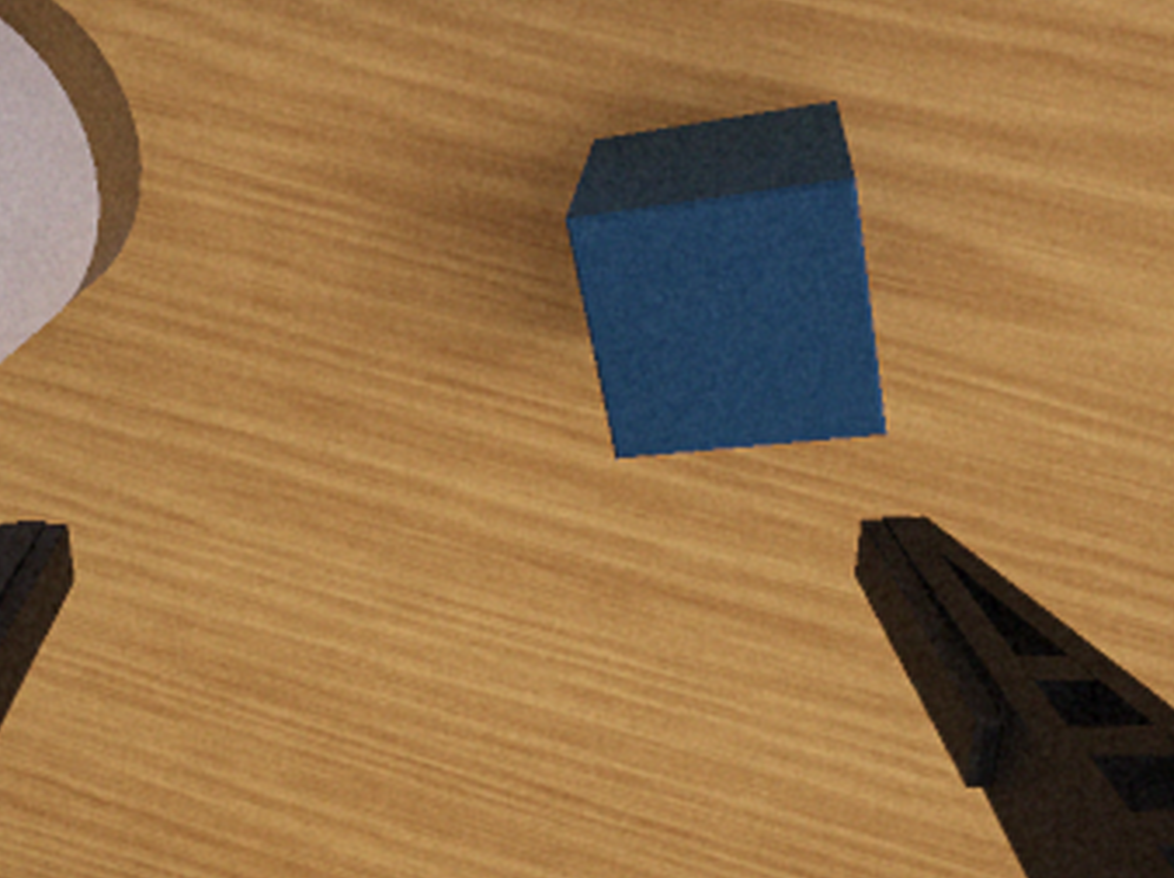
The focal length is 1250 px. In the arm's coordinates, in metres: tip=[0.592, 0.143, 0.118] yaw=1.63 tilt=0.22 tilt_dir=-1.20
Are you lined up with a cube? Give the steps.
Cube: at (727, 286)
Going straight down, the gripper lands at: (560, 265)
Offset right in the picture ≈ 0.024 m
Offset up in the picture ≈ 0.014 m
Picture right, in the arm's axes = (cos(yaw), sin(yaw)) = (cos(1.63), sin(1.63)) = (-0.059, 0.998)
Picture up, in the arm's axes = (-sin(yaw), cos(yaw)) = (-0.998, -0.059)
Move = offset right × picture right + offset up × picture up = 0.024 × (-0.059, 0.998) + 0.014 × (-0.998, -0.059) = (-0.015, 0.023) m
Target = tip + move = (0.592, 0.143) + (-0.015, 0.023) = (0.577, 0.166) m
Distance to move = √((-0.015)² + 0.023²) = 0.027 m
Lined up (within 0.02 m)? 0.027 ≥ 0.02, so no
